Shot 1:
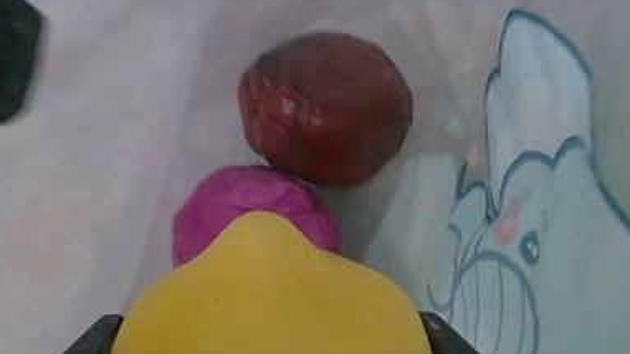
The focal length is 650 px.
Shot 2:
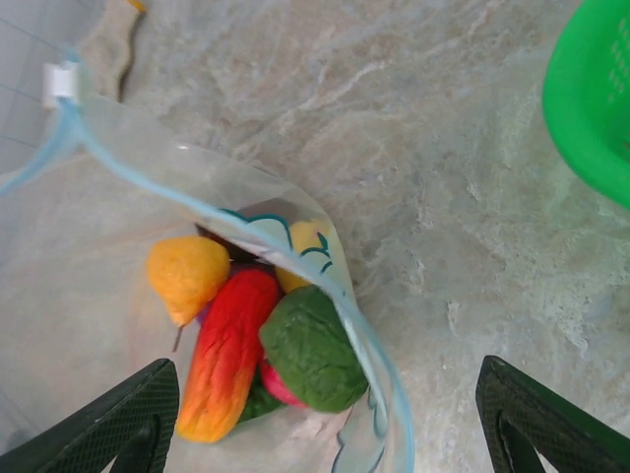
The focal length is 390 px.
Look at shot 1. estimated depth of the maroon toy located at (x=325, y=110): 28.8 centimetres
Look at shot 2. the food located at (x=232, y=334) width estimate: 4.4 centimetres
